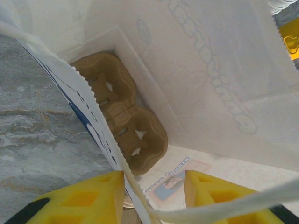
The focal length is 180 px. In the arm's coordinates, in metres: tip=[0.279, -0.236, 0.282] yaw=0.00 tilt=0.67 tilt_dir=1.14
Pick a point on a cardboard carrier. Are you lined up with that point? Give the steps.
Cardboard carrier: pixel (119, 116)
Spot straight below the gripper: (109, 152)
Offset right in the image ≈ 0.009 m
Offset up in the image ≈ 0.060 m
Image right, in the arm's axes = (cos(yaw), sin(yaw)) = (cos(0.00), sin(0.00)) = (1.000, 0.000)
Image up, in the arm's axes = (-sin(yaw), cos(yaw)) = (0.000, 1.000)
Move = offset right × image right + offset up × image up = 0.009 × (1.000, 0.000) + 0.060 × (0.000, 1.000) = (0.009, 0.060) m
Target = tip + move = (0.279, -0.236) + (0.009, 0.060) = (0.288, -0.176) m
Distance to move = √(0.009² + 0.060²) = 0.061 m
Lined up (within 0.02 m)? 0.061 ≥ 0.02, so no
